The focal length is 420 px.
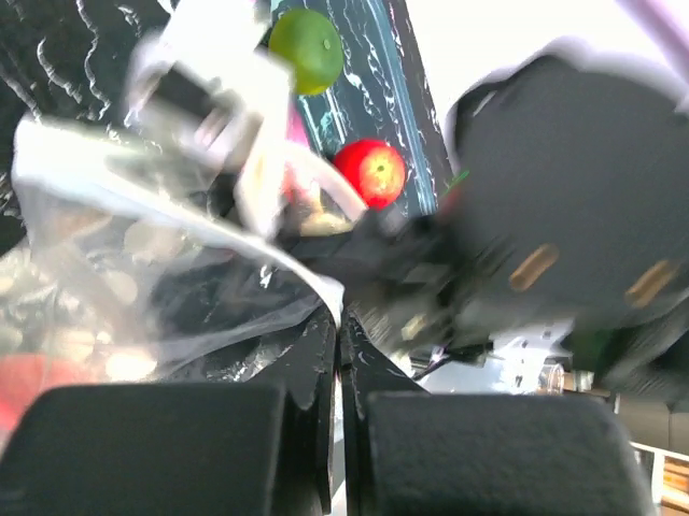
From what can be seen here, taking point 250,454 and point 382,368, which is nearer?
point 250,454

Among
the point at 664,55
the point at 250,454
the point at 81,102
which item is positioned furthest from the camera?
the point at 664,55

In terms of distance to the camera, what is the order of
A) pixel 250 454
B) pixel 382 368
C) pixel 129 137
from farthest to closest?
pixel 129 137, pixel 382 368, pixel 250 454

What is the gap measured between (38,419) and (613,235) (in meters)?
0.138

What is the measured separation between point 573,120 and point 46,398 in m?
0.135

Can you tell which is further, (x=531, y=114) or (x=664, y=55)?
(x=664, y=55)

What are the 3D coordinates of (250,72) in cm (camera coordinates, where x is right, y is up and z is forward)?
(-2.7, 5.3, 11.6)

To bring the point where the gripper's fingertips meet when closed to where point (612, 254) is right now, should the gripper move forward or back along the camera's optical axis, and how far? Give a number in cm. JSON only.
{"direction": "back", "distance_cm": 2.6}

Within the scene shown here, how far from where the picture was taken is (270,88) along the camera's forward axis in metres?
0.118

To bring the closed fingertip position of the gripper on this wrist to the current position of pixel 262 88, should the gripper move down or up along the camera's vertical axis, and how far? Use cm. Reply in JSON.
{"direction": "up", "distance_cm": 6.8}

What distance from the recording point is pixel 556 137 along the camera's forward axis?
12.2cm

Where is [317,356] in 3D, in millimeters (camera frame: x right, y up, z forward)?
(-7, -22, 99)

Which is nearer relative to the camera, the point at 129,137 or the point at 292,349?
the point at 292,349

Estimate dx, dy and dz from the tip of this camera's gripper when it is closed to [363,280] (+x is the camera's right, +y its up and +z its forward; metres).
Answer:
(0.008, 0.013, 0.005)

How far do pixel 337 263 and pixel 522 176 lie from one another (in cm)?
6.8

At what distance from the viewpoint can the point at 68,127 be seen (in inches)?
11.10

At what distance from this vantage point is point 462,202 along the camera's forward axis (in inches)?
5.34

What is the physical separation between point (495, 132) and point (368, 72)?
1.495ft

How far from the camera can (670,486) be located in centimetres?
323.5

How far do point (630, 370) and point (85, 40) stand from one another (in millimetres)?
370

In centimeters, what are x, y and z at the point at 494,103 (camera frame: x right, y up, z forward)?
(4.5, 4.8, 12.6)

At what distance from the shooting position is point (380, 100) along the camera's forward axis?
0.553 meters

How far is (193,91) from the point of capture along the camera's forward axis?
11.7cm

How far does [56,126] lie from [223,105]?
22.8 cm

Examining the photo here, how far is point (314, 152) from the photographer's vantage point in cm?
46.0

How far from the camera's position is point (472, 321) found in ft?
0.485

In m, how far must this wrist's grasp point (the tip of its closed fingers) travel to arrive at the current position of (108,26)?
0.297
